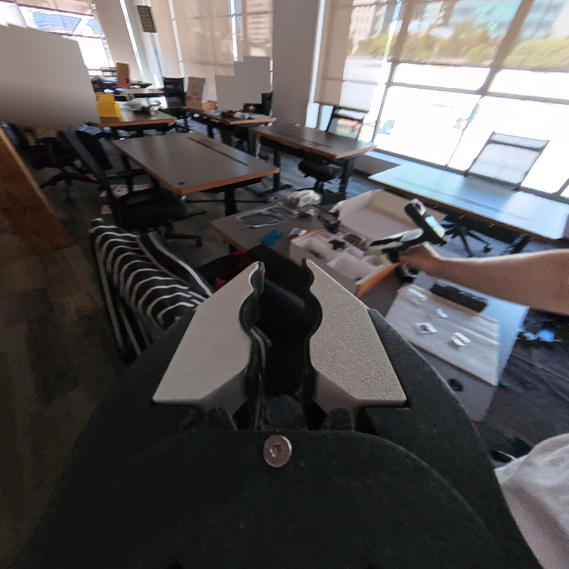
the spot at column 539, row 188 distance from viewpoint (m):
2.9
depth to the spot at column 402, row 217 (m):
1.2
which farther the spot at column 443, row 119 vs the spot at column 1, row 380:
spot at column 443, row 119
the spot at column 113, row 72 camera range (m):
4.5
